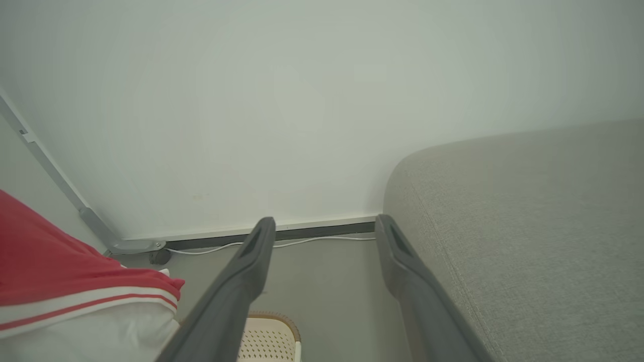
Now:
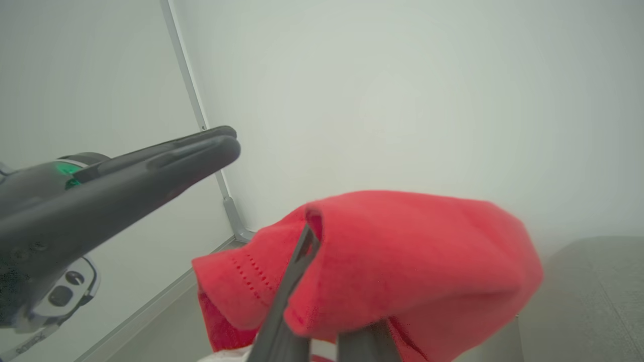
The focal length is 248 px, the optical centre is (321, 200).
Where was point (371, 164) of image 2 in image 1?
[232, 133]
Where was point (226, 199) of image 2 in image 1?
[83, 210]
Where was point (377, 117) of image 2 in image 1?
[221, 84]
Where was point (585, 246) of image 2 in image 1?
[404, 161]
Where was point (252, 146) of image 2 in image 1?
[94, 141]
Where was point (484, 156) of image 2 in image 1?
[325, 106]
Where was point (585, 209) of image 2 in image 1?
[409, 136]
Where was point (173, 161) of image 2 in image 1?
moved
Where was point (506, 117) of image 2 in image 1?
[331, 68]
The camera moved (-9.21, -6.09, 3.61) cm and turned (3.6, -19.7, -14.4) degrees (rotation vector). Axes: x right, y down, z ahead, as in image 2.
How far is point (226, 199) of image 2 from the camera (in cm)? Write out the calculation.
Same point in image 1: (83, 210)
Lens distortion: too large to triangulate
Depth ≈ 96.5 cm
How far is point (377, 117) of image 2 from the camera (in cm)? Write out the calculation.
Same point in image 1: (221, 84)
Lens distortion: small
Without the rotation = (221, 84) rotated by (-3.6, 19.7, 14.4) degrees = (339, 99)
Parallax in x = 339 − 377 = -38 px
Pixels from centre = 339 − 321 = 18 px
Depth = (focal length × move right − pixels from centre × move ahead) ÷ parallax = (248 × (-9.21) − 18 × 3.61) ÷ (-38) = (-2284.08 − 64.98) ÷ (-38) = -2349.06 ÷ (-38) = 61.8 cm
